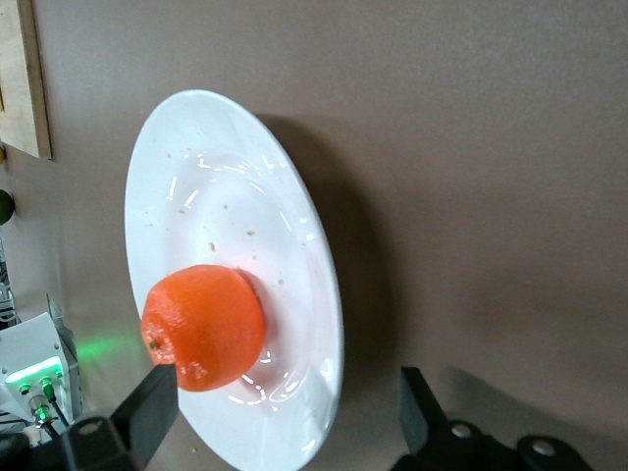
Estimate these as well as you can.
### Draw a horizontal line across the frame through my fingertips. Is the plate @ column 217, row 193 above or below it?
In the frame, the plate @ column 217, row 193 is above the fingertips.

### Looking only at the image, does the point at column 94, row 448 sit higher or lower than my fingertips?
In the image, the point at column 94, row 448 appears lower than the fingertips.

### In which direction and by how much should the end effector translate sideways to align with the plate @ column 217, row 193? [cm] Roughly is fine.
Best guess: 5 cm to the left.

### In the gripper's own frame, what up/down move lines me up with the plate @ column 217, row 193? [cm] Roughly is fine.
You'd move 8 cm up.

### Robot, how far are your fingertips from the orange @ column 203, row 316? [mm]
Something like 71 mm.

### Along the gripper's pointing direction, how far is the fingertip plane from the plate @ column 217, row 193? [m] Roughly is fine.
About 0.10 m.

